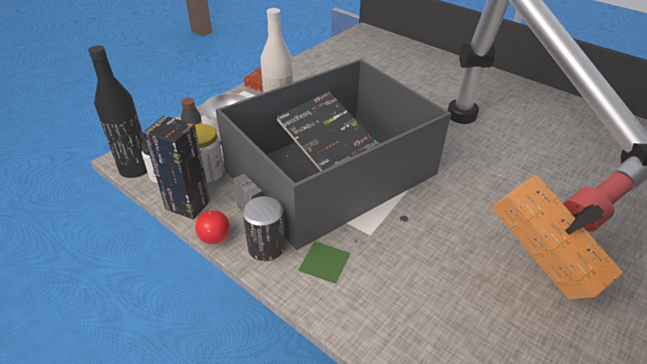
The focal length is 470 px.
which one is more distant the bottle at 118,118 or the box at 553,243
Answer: bottle
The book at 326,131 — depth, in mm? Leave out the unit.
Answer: 1040
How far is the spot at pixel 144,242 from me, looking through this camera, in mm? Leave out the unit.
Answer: 2171
